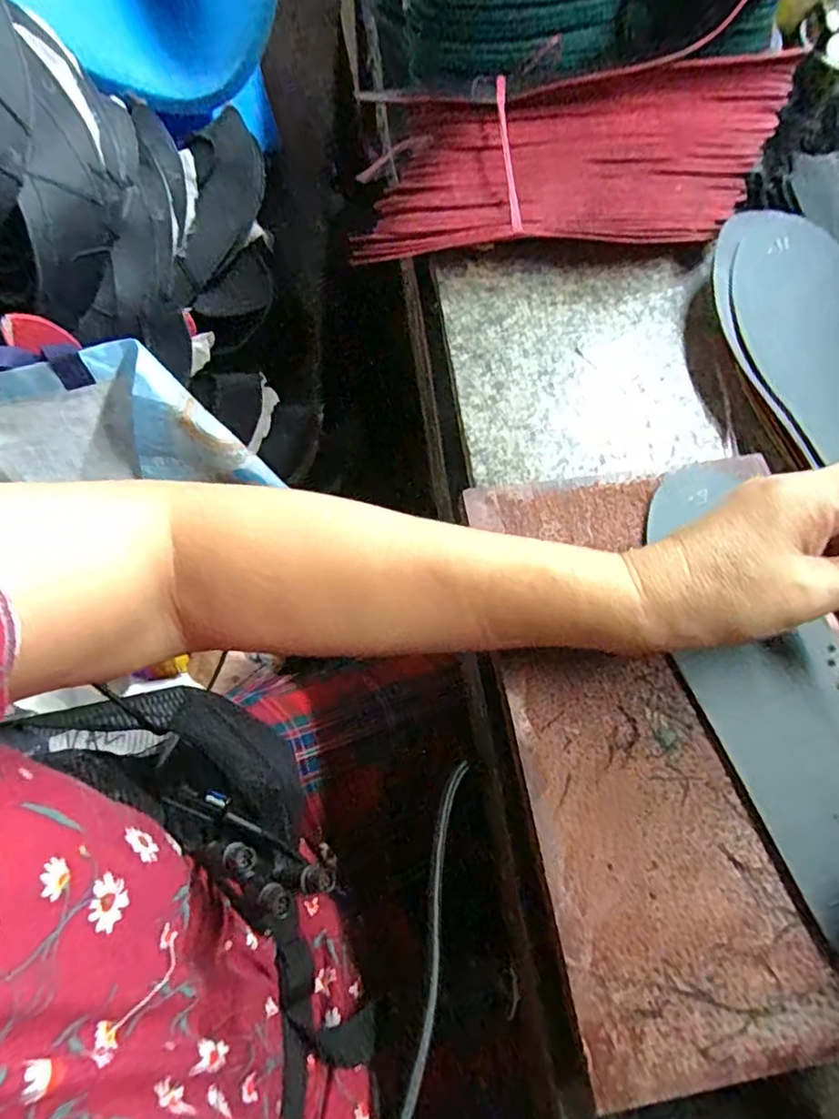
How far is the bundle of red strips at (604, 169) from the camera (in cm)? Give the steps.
Endpoints: (353, 255), (801, 55)
Actual size ≈ 33.5 cm
Size in pixels = √((801 − 353)² + (255 − 55)²) = 491 px
Focal length ≈ 590 px
Depth = focal length × actual size / size in pixels = 590 × 33.5 / 491 = 40.3 cm
